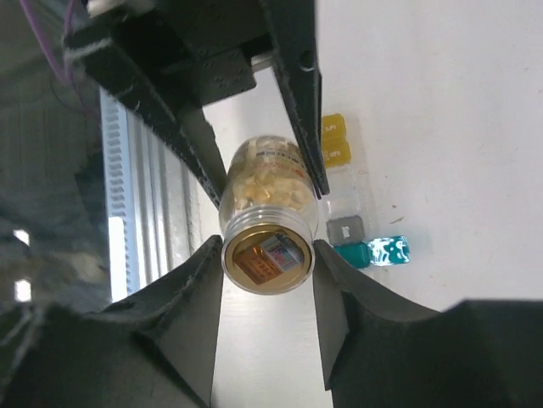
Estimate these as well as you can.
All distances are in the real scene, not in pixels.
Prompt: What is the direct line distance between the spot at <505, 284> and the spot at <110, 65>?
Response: 40.7 cm

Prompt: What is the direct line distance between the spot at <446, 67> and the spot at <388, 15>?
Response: 9.4 cm

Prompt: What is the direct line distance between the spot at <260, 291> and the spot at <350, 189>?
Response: 26.1 cm

